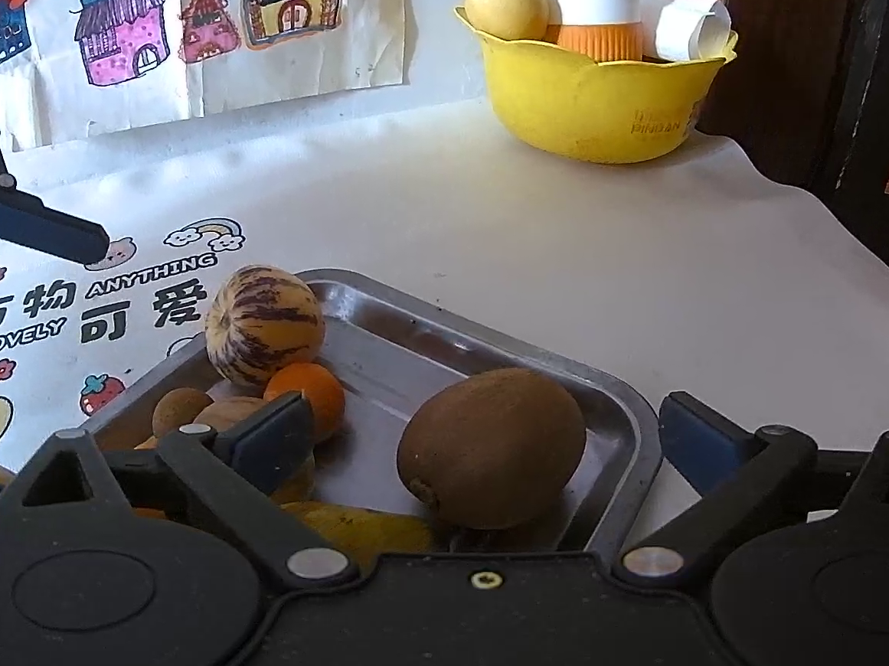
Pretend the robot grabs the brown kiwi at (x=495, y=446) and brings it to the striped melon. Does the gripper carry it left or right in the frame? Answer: left
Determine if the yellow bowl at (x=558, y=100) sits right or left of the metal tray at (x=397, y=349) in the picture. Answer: right
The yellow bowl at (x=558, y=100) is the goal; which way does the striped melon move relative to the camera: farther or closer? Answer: farther
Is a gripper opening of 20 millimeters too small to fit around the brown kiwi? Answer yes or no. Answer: yes
